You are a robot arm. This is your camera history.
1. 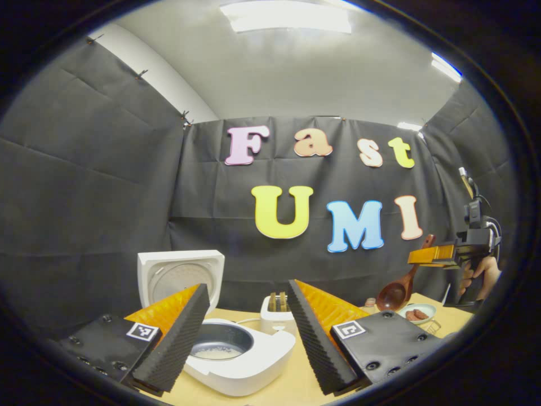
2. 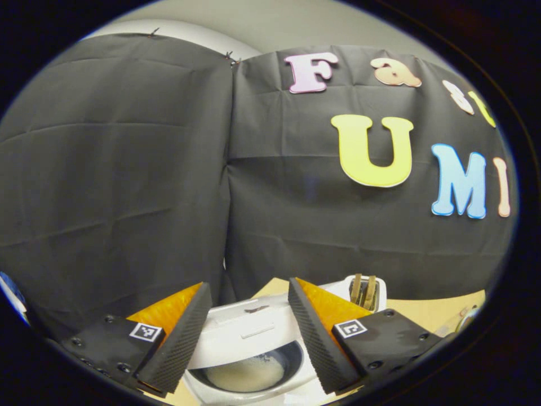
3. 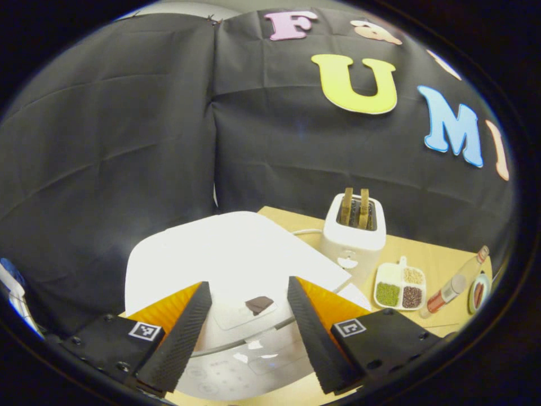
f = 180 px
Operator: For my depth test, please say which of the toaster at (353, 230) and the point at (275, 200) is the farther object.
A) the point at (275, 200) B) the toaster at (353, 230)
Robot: A) the point at (275, 200)
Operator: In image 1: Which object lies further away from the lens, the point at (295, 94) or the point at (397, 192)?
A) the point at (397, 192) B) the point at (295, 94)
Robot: B) the point at (295, 94)
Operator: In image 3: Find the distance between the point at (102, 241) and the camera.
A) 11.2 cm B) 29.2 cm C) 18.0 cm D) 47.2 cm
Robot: D) 47.2 cm
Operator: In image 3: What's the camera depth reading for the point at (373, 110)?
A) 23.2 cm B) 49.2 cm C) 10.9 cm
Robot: B) 49.2 cm
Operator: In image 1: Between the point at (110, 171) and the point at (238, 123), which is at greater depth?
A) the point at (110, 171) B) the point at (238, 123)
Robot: B) the point at (238, 123)
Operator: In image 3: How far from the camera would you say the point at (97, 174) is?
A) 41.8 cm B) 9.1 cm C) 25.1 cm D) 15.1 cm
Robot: A) 41.8 cm
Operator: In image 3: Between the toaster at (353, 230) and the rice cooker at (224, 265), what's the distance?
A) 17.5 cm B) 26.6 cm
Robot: B) 26.6 cm
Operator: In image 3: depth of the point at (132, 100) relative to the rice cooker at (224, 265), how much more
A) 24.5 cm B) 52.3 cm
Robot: A) 24.5 cm
